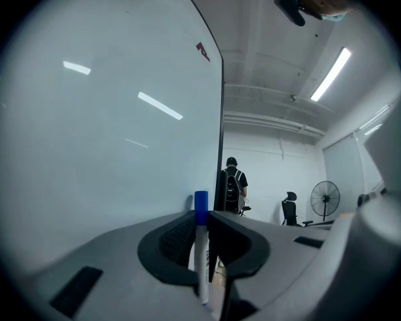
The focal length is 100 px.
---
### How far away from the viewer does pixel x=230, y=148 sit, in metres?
2.59

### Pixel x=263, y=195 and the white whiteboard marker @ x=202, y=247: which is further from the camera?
pixel x=263, y=195

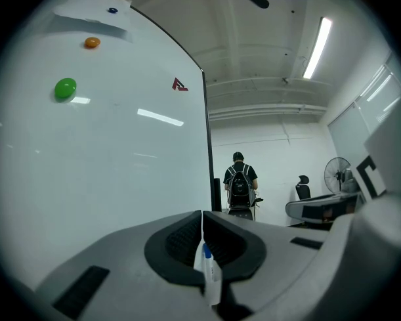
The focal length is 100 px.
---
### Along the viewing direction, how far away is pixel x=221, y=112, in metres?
2.31

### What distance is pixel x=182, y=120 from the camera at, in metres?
0.24

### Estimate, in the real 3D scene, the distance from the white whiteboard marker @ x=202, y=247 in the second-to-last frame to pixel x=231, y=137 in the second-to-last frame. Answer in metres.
2.84

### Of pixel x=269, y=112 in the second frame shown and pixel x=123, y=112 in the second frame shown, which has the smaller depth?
pixel x=123, y=112 in the second frame shown

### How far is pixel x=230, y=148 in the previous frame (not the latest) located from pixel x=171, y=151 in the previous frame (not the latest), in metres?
2.65

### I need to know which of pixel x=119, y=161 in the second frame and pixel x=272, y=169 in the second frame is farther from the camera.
pixel x=272, y=169 in the second frame

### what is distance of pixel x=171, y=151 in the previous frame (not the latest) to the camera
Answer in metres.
0.10

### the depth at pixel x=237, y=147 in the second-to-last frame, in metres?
2.58

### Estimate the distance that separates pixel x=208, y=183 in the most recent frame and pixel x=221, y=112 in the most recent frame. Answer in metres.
2.44

